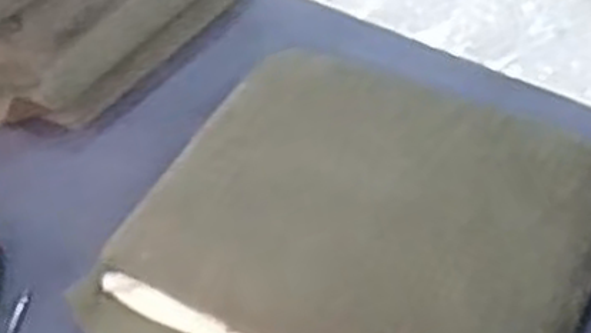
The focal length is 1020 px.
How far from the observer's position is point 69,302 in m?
1.02

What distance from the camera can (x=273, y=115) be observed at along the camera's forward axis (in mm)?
1110

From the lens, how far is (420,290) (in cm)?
96.8

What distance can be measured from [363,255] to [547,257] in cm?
18.0

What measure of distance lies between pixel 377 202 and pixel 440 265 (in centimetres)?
9.5

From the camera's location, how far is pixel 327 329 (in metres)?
0.97

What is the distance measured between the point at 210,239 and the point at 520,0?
36.51 inches

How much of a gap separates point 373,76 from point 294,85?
3.53 inches

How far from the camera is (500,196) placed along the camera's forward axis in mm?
1043

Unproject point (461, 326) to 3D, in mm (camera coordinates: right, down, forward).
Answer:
(153, 148, 940)

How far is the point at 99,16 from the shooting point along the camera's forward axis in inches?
47.96

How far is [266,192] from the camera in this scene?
104.7 centimetres

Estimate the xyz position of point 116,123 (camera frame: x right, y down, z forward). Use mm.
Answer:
(-223, -53, 1260)

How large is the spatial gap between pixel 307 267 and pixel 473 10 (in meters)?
0.83

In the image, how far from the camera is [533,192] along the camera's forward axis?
105.5 centimetres

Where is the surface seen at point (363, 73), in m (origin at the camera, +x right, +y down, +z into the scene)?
(0.076, -0.104, 1.149)

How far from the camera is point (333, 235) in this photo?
1.00 m
